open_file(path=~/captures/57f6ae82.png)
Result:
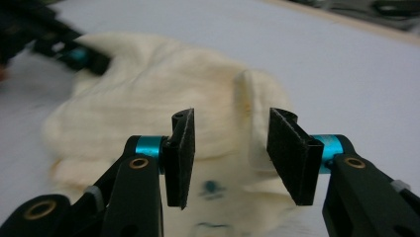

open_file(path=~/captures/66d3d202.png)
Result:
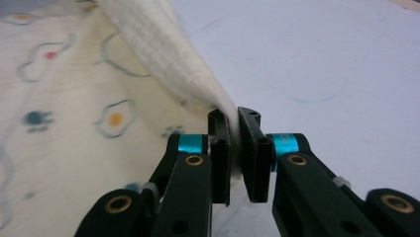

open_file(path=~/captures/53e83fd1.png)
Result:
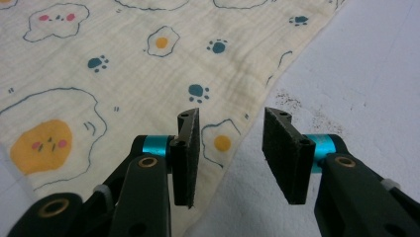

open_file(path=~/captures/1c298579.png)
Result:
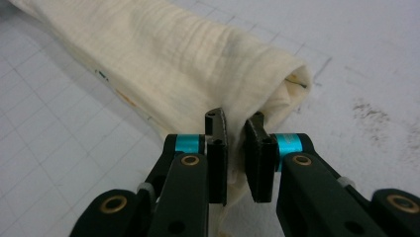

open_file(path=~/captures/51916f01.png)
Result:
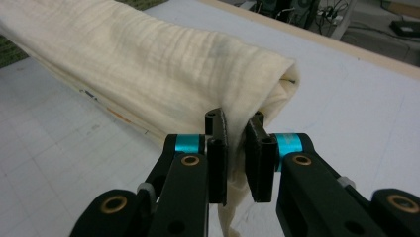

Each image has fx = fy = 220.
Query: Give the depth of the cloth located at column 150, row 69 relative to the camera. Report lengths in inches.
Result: Roughly 5.3 in.
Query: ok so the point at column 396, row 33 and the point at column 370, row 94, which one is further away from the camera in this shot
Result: The point at column 396, row 33.
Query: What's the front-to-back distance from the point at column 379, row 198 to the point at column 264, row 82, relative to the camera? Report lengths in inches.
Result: Roughly 1.8 in.
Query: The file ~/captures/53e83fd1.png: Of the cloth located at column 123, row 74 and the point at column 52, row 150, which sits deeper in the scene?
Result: The cloth located at column 123, row 74.
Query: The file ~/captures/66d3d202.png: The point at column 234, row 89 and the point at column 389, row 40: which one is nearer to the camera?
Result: The point at column 234, row 89.
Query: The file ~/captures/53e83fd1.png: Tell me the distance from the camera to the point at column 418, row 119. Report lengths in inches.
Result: Roughly 5.6 in.
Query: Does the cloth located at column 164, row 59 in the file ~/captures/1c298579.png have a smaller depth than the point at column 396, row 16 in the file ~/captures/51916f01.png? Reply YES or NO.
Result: YES.
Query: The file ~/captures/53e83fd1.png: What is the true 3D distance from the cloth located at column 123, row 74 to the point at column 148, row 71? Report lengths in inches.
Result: Roughly 0.8 in.
